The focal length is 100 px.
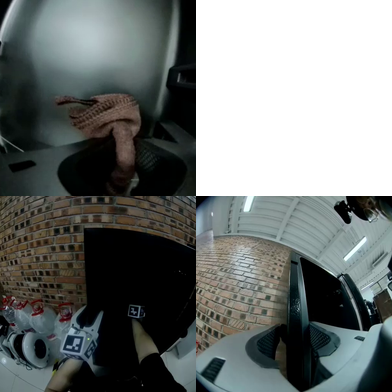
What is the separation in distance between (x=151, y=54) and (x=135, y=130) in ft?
0.328

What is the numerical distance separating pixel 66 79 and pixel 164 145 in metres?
0.134

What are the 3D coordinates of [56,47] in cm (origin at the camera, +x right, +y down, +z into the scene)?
(-6.1, -6.8, 12.7)

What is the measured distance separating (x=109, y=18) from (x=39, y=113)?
177 mm

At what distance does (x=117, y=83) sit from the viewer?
0.398 ft

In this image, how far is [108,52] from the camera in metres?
0.115

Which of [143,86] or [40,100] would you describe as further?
[40,100]

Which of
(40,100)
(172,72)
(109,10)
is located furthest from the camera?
(40,100)

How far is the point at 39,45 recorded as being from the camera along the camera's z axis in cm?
13.1

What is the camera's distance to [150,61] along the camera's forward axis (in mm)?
107

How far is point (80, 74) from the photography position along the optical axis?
0.129m

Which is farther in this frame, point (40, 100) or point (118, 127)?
point (40, 100)

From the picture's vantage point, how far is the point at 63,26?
0.119 m

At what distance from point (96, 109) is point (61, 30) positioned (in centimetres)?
12.1

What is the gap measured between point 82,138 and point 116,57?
0.129m

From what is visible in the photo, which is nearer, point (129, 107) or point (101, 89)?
point (129, 107)

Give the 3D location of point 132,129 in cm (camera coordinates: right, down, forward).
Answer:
(3.9, 3.7, 10.7)

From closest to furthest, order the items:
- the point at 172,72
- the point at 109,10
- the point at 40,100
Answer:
1. the point at 172,72
2. the point at 109,10
3. the point at 40,100

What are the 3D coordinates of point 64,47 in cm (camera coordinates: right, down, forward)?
(-4.9, -6.7, 12.5)

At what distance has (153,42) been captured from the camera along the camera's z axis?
0.329ft

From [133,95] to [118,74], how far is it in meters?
0.033

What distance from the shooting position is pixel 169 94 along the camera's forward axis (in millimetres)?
96

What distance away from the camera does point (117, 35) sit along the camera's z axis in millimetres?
108
